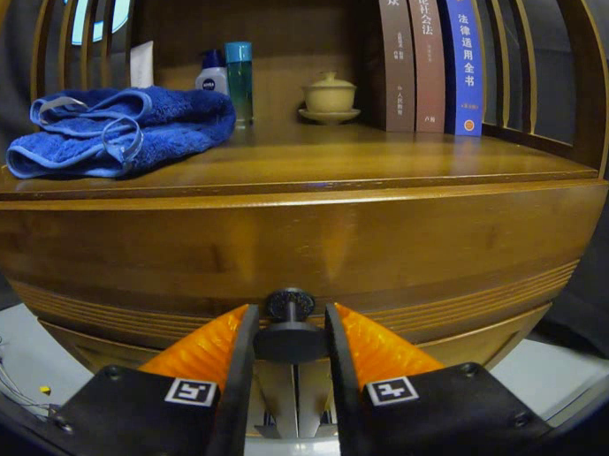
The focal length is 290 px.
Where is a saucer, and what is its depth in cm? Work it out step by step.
Pixel: (328, 117)
Opposite edges: (302, 115), (355, 116)
Apparent span = √((355 - 302)² + (116 - 115)²) = 53 px
True span ≈ 7.2 cm
Depth = focal length · true span / apparent span = 290 · 7.2 / 53 = 39.4 cm
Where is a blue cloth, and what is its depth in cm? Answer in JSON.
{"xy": [116, 133], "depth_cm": 17.0}
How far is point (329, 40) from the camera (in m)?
0.406
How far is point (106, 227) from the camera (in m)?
0.123
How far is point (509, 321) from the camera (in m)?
0.149
